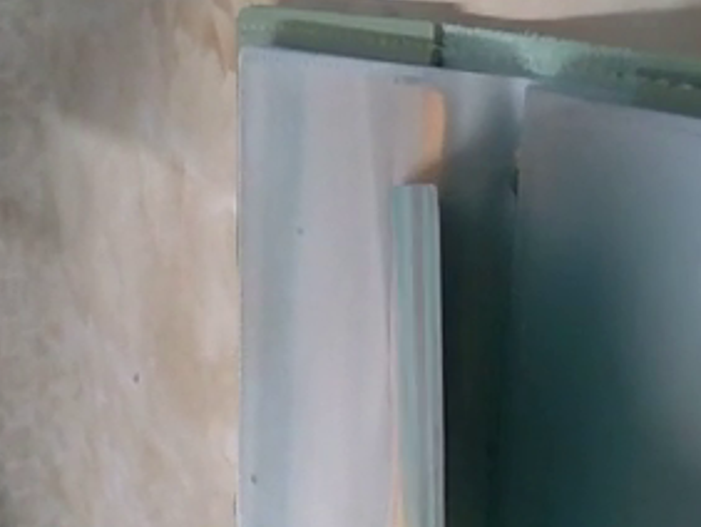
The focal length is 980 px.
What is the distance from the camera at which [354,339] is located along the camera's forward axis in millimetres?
146

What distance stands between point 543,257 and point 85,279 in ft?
0.788

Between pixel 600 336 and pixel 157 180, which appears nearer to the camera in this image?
pixel 600 336

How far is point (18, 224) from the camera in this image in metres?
0.398

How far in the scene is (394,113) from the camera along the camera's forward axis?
0.130m

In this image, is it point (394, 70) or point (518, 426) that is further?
point (394, 70)

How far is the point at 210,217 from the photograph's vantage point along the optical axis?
224mm

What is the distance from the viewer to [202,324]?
0.234 m

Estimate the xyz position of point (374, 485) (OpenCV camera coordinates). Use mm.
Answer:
(3, 33, 142)

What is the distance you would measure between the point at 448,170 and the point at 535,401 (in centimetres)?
2.9

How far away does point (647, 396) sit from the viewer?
0.090 m

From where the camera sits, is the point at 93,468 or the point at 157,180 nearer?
the point at 157,180

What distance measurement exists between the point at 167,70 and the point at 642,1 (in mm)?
151

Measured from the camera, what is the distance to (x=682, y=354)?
0.085m

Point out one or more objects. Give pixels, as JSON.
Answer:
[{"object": "card", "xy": [418, 423]}]

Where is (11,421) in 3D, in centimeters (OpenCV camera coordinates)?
(-15.6, 7.4, 46.1)

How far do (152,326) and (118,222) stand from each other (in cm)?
3.5

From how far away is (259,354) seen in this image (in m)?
0.175
